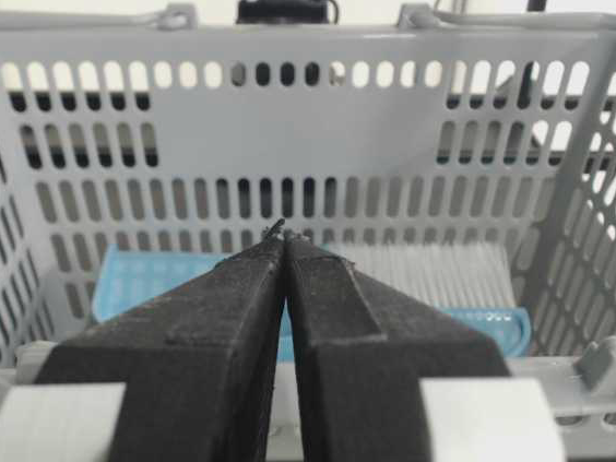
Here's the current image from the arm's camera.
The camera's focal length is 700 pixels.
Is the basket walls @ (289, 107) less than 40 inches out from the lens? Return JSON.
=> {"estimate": true}
